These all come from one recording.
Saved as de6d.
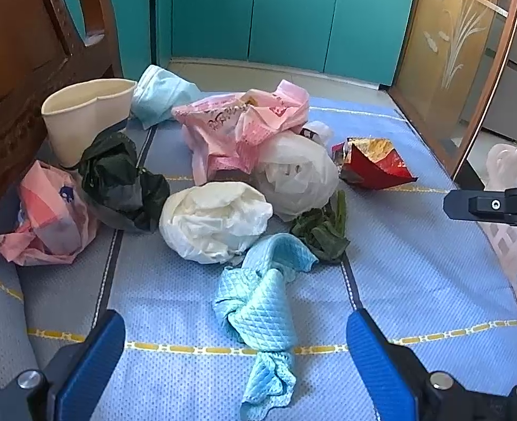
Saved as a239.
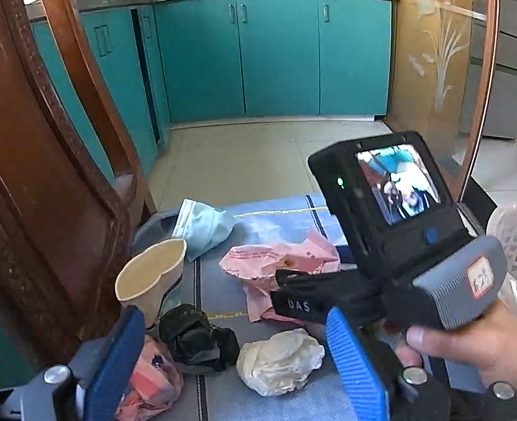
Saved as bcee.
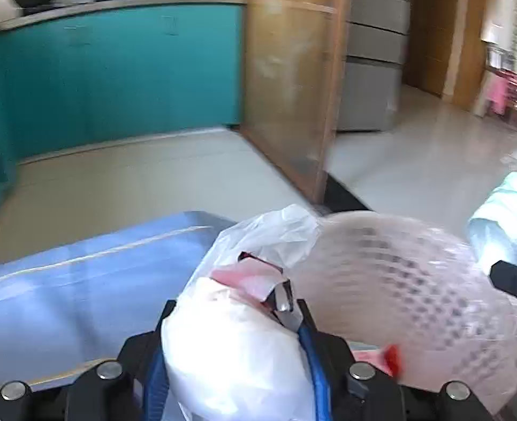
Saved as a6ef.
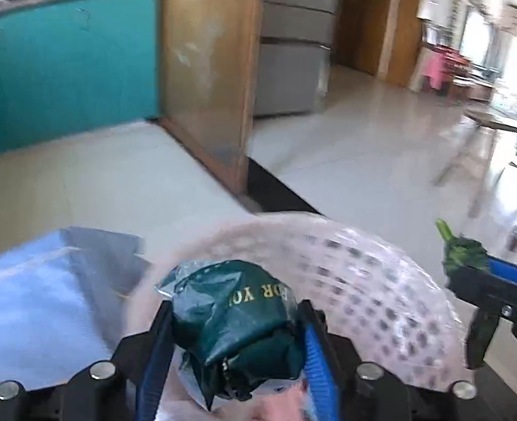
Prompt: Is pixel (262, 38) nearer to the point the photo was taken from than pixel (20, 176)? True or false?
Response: False

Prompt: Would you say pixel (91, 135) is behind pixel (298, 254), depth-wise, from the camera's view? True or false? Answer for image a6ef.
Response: True

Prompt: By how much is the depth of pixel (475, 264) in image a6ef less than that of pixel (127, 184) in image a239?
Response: 9 in

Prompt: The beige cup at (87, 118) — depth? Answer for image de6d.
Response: Approx. 8 in

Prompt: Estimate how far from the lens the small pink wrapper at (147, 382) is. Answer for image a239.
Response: Approx. 9 in

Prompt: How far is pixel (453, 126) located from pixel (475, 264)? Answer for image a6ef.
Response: Approx. 125 in

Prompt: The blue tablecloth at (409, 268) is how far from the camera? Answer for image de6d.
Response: Approx. 9 in

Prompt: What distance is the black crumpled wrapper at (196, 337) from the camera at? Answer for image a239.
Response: Approx. 10 in

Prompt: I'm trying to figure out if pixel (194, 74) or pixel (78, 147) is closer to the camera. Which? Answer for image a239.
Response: Pixel (78, 147)

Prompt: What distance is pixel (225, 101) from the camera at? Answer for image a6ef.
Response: Approx. 45 in

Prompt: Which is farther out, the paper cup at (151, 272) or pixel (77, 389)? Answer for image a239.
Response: The paper cup at (151, 272)

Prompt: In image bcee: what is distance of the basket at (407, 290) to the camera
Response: Approx. 16 in

